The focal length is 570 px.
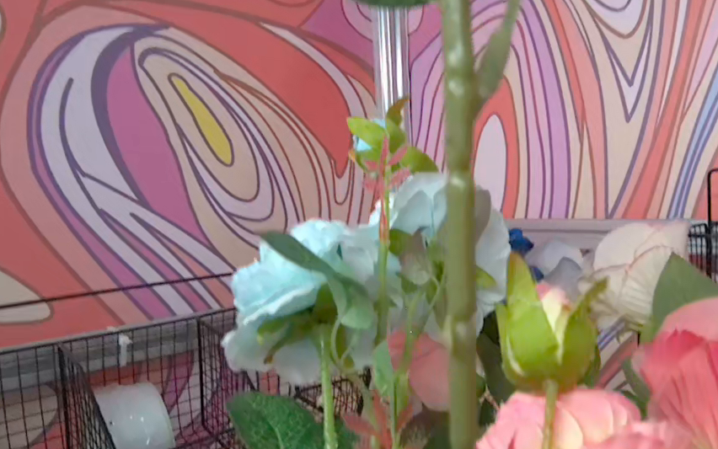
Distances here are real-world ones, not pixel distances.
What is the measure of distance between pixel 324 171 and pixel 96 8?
0.28 metres

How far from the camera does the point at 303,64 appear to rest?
0.75 metres

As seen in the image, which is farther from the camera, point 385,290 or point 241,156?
point 241,156

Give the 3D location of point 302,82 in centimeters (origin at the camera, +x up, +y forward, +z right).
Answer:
(16.2, 74.8, -6.2)

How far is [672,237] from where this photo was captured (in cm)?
32.5

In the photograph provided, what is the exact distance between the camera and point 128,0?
0.63 metres

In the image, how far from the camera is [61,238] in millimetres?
589

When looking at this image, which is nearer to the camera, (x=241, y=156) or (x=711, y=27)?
(x=711, y=27)

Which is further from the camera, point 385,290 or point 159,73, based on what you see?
point 159,73

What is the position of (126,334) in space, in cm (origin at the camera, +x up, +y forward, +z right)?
(-10.3, 58.9, -21.8)

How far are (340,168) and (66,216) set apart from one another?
0.32 meters

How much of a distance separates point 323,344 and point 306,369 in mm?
19

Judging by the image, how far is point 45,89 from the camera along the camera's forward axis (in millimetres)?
585

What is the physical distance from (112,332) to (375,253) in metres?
0.42

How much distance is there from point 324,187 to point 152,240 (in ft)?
0.72

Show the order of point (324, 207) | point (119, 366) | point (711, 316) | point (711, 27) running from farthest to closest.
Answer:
point (324, 207), point (119, 366), point (711, 27), point (711, 316)

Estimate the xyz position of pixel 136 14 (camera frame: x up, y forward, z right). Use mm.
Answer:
(192, 633, -213)

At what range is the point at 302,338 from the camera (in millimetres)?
257

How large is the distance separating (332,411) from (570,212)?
1.597ft

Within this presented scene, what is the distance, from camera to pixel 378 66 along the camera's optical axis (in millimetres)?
816

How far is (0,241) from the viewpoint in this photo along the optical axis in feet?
1.84

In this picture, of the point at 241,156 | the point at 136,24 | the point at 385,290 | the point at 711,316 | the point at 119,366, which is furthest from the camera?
the point at 241,156

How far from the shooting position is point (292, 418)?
0.24 meters
